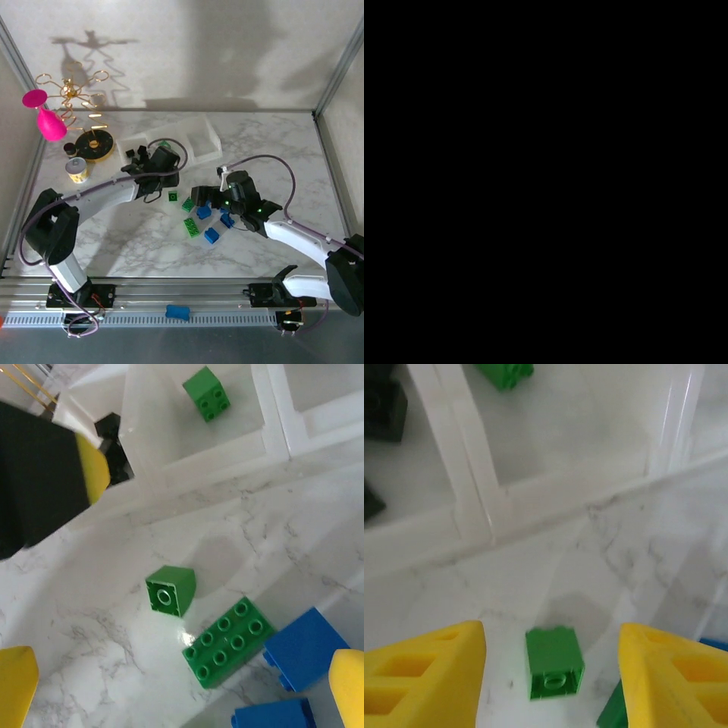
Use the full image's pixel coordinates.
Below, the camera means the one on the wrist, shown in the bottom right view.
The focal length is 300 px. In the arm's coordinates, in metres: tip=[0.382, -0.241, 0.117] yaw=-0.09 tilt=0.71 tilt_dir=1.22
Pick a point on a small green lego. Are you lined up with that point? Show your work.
Small green lego: at (553, 661)
Going straight down, the gripper lands at: (518, 614)
Offset right in the picture: about 0.017 m
Offset up in the picture: about -0.025 m
Picture right, in the arm's axes = (cos(yaw), sin(yaw)) = (cos(-0.09), sin(-0.09)) = (0.996, -0.090)
Picture up, in the arm's axes = (-sin(yaw), cos(yaw)) = (0.090, 0.996)
Move = offset right * picture right + offset up * picture up = 0.017 * (0.996, -0.090) + (-0.025) * (0.090, 0.996) = (0.015, -0.026) m
Goal = tip + move = (0.382, -0.241) + (0.015, -0.026) = (0.397, -0.267) m
Distance to move = sqrt(0.015^2 + (-0.026)^2) = 0.030 m
Lined up (within 0.02 m)? 0.030 >= 0.02, so no
